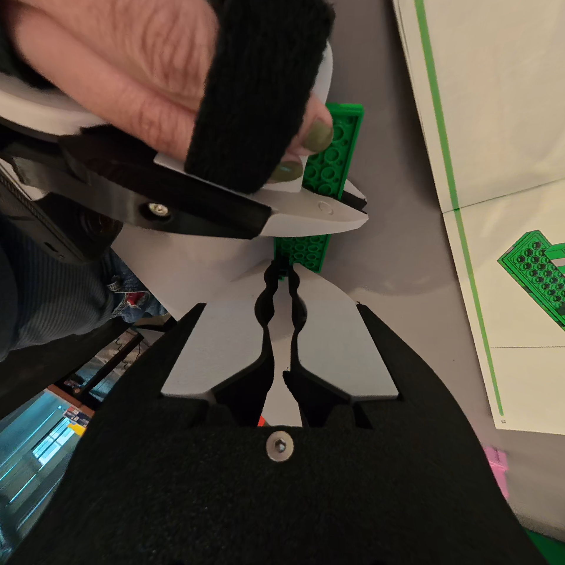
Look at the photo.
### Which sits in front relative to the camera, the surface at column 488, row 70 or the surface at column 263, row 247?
surface at column 488, row 70

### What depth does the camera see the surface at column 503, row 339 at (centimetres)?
14.8

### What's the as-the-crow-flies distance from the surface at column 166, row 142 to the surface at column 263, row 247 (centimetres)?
11.6

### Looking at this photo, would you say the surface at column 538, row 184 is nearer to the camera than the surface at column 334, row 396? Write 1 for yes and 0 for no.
0

